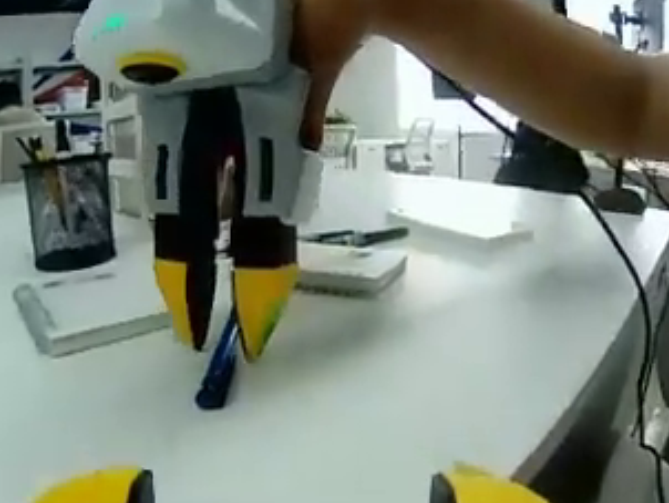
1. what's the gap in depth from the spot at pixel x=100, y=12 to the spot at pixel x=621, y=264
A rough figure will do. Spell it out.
Twenty-three centimetres.
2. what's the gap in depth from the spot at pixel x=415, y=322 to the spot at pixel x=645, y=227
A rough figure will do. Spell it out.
Twenty-seven centimetres.
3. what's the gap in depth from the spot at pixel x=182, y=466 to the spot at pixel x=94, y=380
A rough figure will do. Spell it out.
Five centimetres.
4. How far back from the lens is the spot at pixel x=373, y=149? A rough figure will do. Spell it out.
Four hundred fifty-four centimetres.
